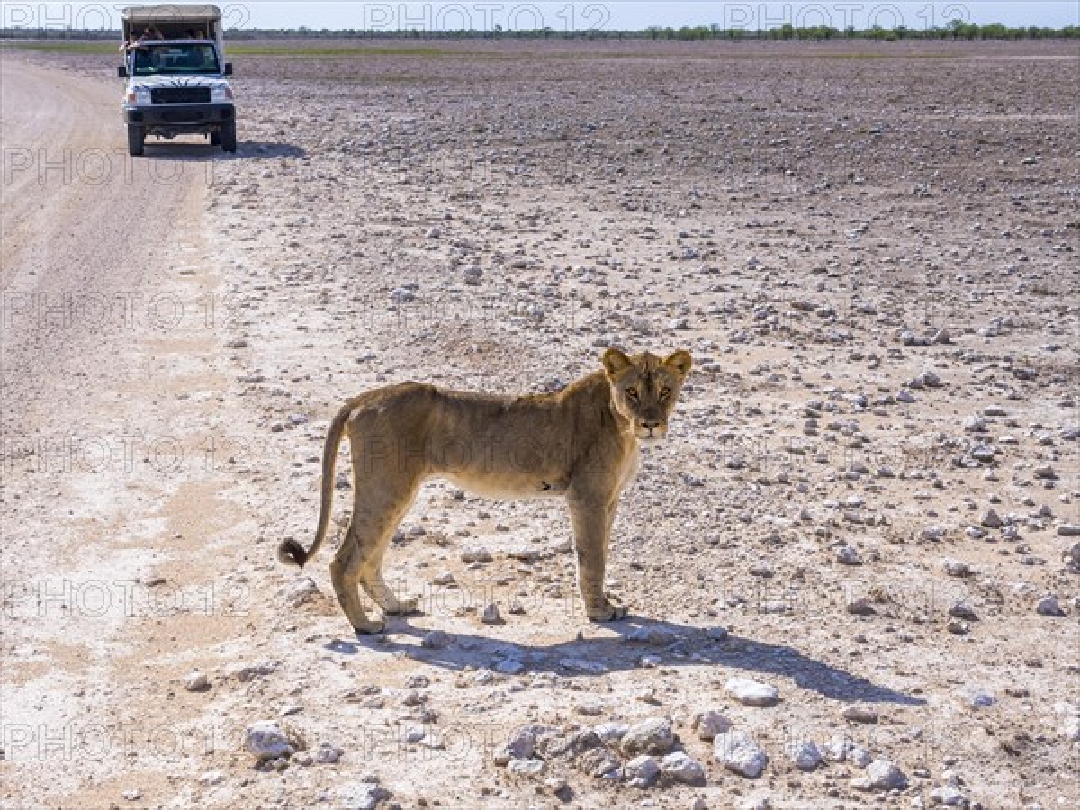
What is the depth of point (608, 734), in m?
6.744
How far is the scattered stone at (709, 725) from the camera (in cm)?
678.1
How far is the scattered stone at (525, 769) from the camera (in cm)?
653.1
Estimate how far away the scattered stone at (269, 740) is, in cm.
677.0
